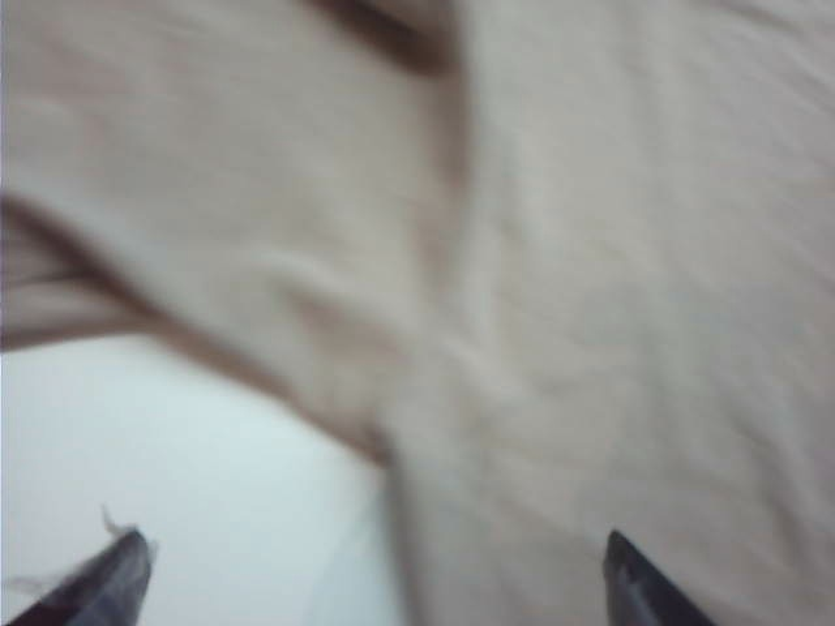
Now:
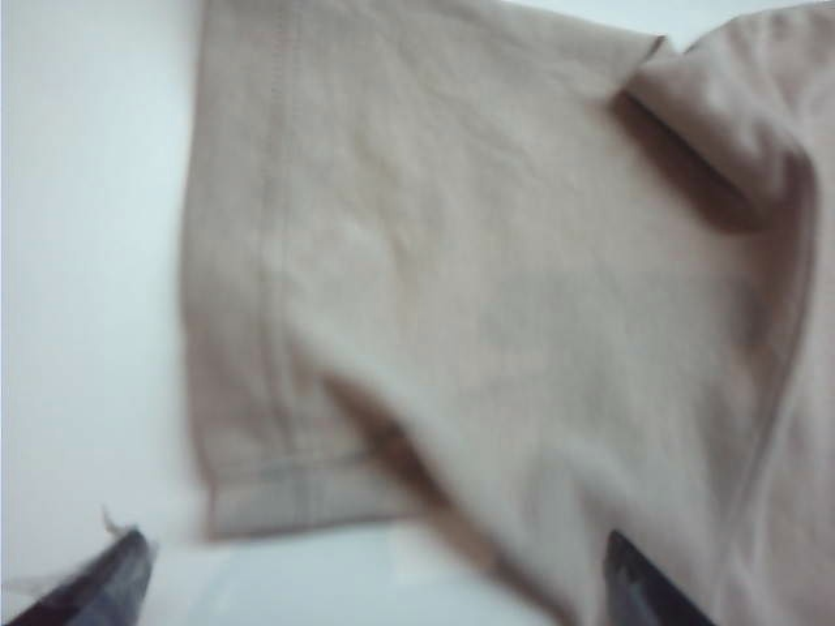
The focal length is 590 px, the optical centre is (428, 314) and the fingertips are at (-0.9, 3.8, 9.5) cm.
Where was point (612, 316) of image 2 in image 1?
[325, 165]
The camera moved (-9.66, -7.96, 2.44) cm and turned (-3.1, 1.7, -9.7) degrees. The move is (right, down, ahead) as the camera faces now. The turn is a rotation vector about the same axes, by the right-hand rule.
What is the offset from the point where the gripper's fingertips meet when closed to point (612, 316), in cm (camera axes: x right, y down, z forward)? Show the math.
Match in image 1: (325, 165)
Lens distortion: small
Corrected for the turn = (325, 165) rotated by (3.1, -1.7, 9.7) degrees = (335, 113)
Disparity in x = 335 − 612 = -277 px
Pixels from centre = 335 − 428 = -93 px
Depth = (focal length × move right − pixels from centre × move ahead) ÷ disparity = (590 × (-9.66) − (-93) × 2.44) ÷ (-277) = (-5699.4 − (-226.92)) ÷ (-277) = -5472.48 ÷ (-277) = 19.8 cm
Right of the camera = (x − centre x) × depth ÷ focal length = (612 − 428) × 19.8 ÷ 590 = 6.2 cm
Down from the camera = (y − centre y) × depth ÷ focal length = (316 − 314) × 19.8 ÷ 590 = 0.1 cm
From the fingertips = (right, down, depth) − fingertips = (6.2, 0.1, 19.8) − (-0.9, 3.8, 9.5) = (7.1, -3.7, 10.3) cm
Between the fingers? no
